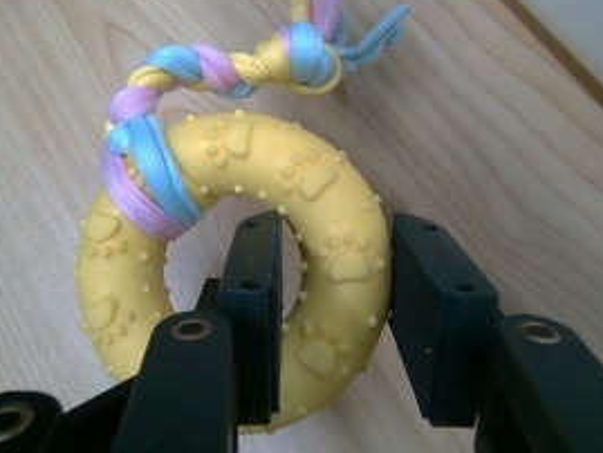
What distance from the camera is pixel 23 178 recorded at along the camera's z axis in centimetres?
16.4

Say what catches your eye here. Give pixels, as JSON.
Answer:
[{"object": "yellow ring toy", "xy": [332, 247]}]

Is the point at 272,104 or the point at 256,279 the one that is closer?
the point at 256,279

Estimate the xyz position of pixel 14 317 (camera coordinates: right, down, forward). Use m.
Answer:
(-0.090, 0.028, 0.150)

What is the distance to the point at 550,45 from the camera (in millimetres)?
149

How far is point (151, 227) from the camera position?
0.097 meters

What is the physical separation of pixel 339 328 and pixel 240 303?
0.96 inches

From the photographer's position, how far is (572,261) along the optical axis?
0.130 meters

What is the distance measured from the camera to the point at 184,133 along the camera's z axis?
0.097 m

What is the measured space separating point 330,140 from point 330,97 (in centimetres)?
1.5

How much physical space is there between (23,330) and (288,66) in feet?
0.375

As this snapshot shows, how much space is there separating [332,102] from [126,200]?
3.18 inches

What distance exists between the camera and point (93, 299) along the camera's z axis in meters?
0.097

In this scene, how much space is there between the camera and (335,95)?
0.155 m

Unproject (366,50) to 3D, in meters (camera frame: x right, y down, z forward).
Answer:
(0.017, -0.045, 0.127)

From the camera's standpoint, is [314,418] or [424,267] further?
[314,418]

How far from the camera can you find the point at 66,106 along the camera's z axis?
6.67 inches

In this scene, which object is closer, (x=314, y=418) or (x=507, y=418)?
(x=507, y=418)
